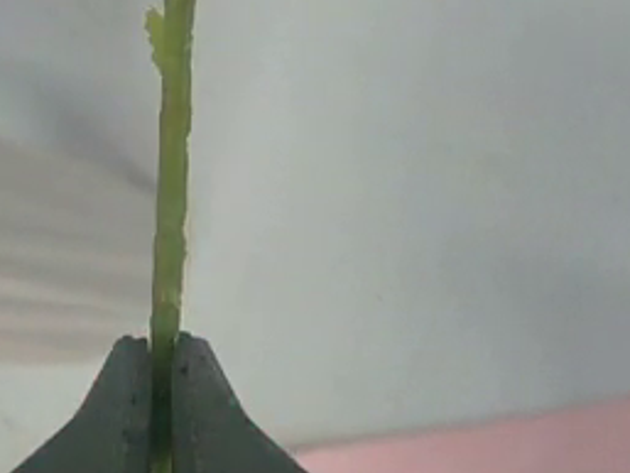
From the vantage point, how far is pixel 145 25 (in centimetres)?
40.1

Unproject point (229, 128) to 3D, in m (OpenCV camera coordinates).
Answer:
(-0.035, -0.043, 0.380)

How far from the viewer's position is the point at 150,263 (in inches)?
14.21

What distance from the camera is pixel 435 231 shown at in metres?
0.340

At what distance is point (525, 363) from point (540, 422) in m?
0.019

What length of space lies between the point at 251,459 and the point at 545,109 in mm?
256

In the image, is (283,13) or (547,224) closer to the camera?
(547,224)

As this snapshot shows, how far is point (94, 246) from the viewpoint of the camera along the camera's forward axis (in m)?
0.329

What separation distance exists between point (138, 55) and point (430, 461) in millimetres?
204

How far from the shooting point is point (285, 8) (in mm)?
375

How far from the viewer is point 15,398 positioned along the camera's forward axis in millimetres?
409

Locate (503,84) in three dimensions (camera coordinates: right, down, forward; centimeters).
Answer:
(6.2, -5.1, 33.6)

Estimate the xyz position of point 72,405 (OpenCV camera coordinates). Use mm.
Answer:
(-103, 72, 395)

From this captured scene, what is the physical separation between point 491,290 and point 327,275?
60 millimetres

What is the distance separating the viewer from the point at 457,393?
0.329 meters

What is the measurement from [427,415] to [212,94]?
152 mm

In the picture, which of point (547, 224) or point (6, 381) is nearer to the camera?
point (547, 224)

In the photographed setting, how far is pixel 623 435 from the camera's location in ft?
1.005

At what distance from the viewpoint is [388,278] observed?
1.131ft

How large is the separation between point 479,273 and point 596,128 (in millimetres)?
59
